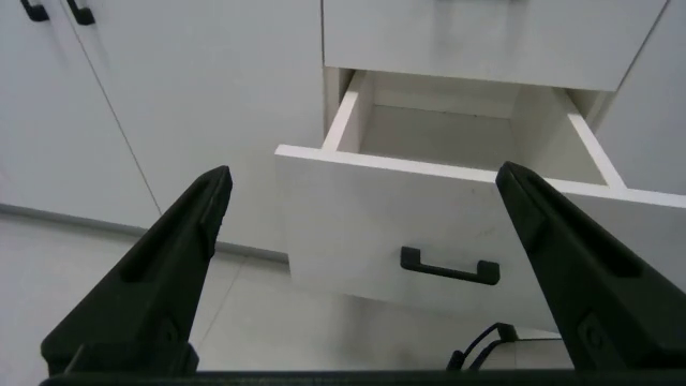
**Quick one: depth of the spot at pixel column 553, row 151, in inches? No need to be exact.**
19

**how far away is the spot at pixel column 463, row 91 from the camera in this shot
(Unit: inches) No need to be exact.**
26

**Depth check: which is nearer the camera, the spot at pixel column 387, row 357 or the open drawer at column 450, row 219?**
open drawer at column 450, row 219

